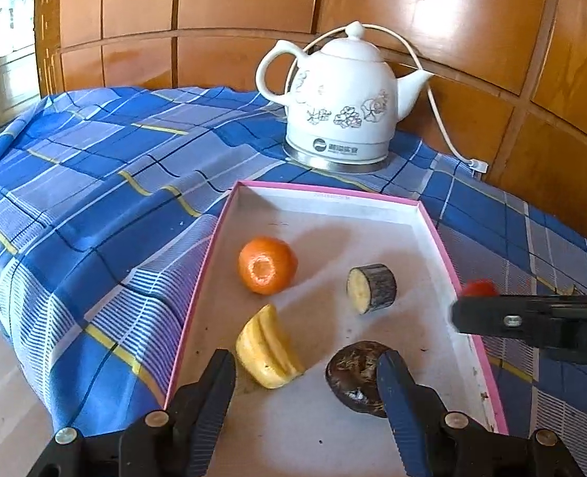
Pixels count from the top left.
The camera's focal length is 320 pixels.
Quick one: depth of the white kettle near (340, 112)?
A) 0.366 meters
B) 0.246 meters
A
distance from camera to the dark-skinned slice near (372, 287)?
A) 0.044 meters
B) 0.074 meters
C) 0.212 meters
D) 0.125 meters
C
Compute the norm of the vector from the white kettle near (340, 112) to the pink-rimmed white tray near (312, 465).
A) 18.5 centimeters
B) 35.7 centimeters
B
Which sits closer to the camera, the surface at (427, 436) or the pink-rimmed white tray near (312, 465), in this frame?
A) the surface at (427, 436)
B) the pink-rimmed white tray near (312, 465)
A
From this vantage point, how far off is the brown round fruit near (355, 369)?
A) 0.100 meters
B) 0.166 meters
B
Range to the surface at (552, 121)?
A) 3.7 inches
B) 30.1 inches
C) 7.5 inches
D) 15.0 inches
D
